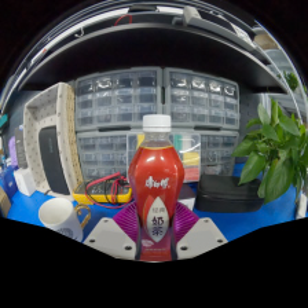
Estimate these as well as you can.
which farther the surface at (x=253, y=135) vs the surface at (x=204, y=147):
The surface at (x=204, y=147)
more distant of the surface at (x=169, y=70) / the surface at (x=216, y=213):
The surface at (x=169, y=70)
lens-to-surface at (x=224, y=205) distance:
0.24 m
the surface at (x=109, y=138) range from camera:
0.34 m
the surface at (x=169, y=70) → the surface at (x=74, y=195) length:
0.46 m
